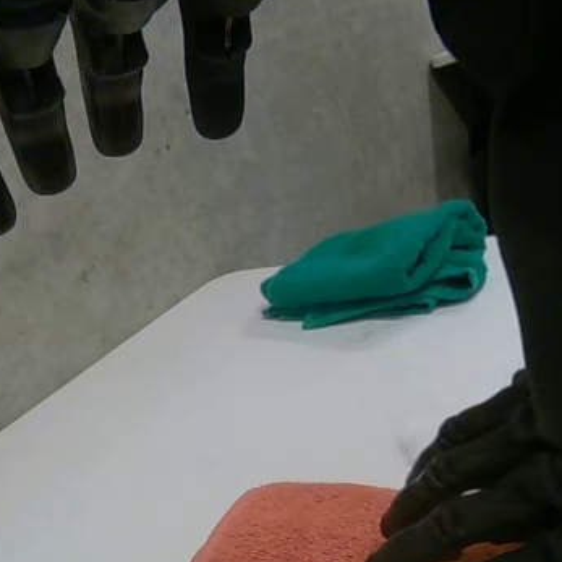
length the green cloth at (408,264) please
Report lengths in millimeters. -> Around 238 mm
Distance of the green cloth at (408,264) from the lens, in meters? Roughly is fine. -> Around 0.59 m
